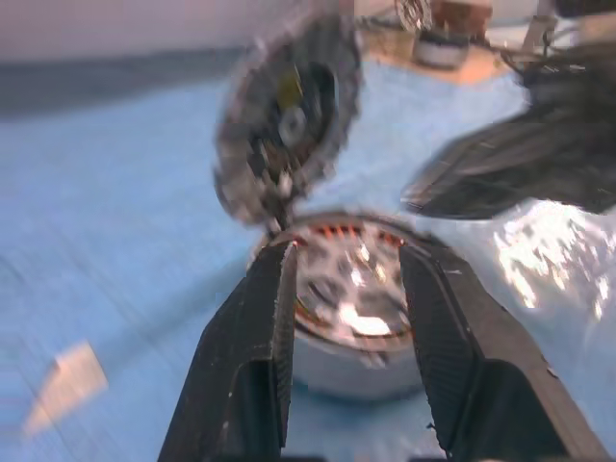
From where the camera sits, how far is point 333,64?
14.4 cm

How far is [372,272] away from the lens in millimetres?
158

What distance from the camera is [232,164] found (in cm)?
13.2

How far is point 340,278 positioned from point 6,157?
0.296 m

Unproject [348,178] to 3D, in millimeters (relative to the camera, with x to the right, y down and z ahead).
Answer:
(32, -43, 302)

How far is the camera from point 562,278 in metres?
0.220

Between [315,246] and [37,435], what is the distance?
0.121m

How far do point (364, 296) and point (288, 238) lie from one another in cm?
4.2

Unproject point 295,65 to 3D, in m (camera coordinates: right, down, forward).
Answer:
(-0.005, -0.057, 0.130)

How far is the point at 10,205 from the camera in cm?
24.0

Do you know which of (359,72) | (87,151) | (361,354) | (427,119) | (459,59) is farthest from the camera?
(459,59)

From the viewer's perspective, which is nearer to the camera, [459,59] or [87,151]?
[87,151]

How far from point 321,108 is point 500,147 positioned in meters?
0.070

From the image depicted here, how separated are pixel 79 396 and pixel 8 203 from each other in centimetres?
16.9

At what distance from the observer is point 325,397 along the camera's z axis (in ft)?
0.480

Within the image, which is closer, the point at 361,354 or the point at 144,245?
the point at 361,354

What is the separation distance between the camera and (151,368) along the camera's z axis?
0.497 feet

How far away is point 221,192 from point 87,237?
12.8 cm

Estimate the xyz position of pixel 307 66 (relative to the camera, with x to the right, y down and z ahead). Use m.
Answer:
(0.000, -0.059, 0.135)

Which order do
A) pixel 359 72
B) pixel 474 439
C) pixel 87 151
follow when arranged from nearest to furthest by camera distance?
1. pixel 474 439
2. pixel 359 72
3. pixel 87 151

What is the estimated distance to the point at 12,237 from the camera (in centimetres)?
21.4

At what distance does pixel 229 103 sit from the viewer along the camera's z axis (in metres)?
0.123

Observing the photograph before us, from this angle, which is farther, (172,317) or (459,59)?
(459,59)
